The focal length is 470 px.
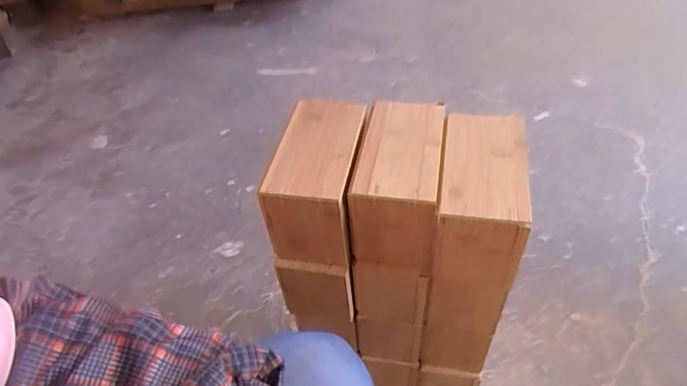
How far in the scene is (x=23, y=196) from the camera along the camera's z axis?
1.185 meters

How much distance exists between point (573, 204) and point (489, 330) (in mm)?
644

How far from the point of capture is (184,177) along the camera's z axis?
1193mm

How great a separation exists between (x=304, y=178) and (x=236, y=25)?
137.2 cm

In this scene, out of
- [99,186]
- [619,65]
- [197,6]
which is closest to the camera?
[99,186]

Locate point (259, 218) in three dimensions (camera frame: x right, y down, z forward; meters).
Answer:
(-0.183, 0.056, 1.041)

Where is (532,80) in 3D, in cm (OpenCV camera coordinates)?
(55.9, -33.2, 140.1)

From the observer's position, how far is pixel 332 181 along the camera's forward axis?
43.4 cm

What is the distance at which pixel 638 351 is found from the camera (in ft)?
2.704

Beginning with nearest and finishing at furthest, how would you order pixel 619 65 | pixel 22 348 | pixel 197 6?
pixel 22 348 < pixel 619 65 < pixel 197 6

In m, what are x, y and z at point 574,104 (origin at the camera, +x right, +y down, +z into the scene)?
(0.640, -0.245, 1.308)

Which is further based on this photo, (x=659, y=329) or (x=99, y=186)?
(x=99, y=186)

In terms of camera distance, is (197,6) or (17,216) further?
(197,6)

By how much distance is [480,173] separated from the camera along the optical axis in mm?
442

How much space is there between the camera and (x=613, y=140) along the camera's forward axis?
3.942 feet

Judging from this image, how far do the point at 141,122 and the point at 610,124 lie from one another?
1.300 metres

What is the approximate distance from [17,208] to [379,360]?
102.6 centimetres

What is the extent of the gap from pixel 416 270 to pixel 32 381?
33.0 centimetres

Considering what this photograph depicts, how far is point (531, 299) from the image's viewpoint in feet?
2.939

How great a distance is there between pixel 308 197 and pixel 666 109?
1232mm

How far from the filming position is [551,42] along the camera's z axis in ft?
4.936

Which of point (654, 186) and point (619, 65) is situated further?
point (619, 65)

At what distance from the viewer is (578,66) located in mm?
1408
